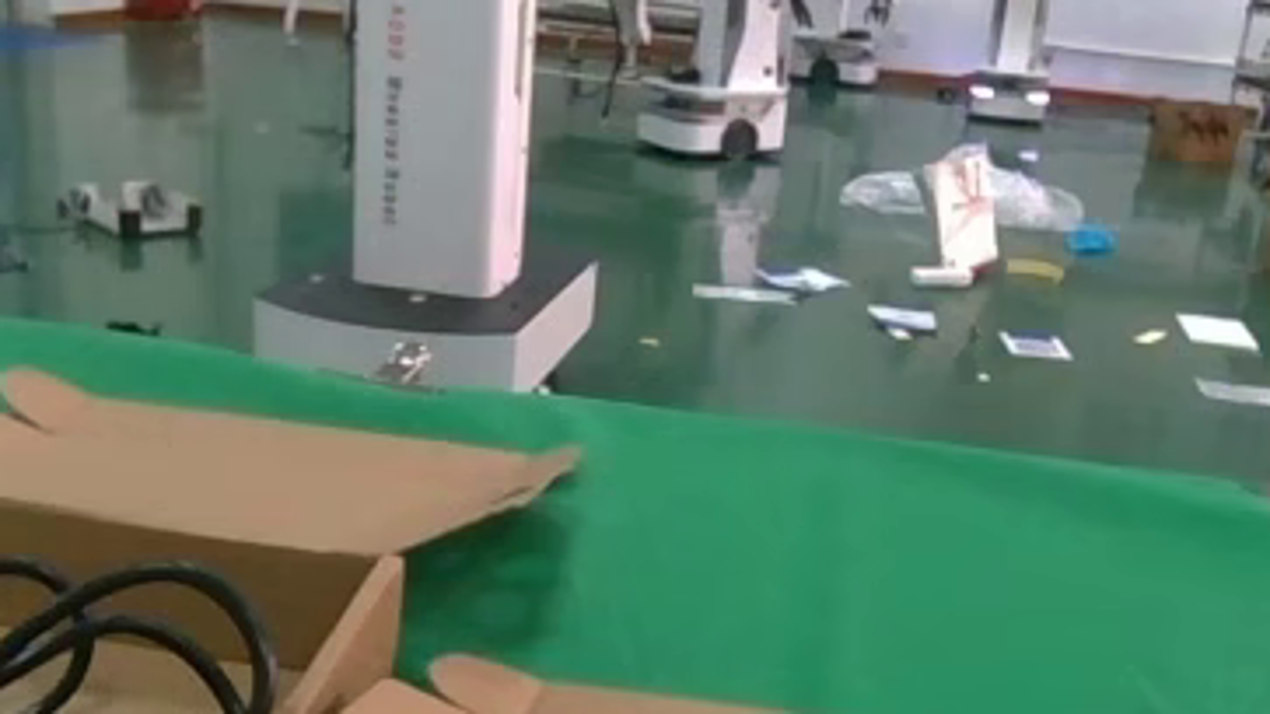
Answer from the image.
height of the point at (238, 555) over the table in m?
0.043
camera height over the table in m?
0.283
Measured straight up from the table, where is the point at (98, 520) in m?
0.048
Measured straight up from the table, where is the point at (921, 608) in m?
0.000
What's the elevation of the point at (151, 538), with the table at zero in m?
0.045
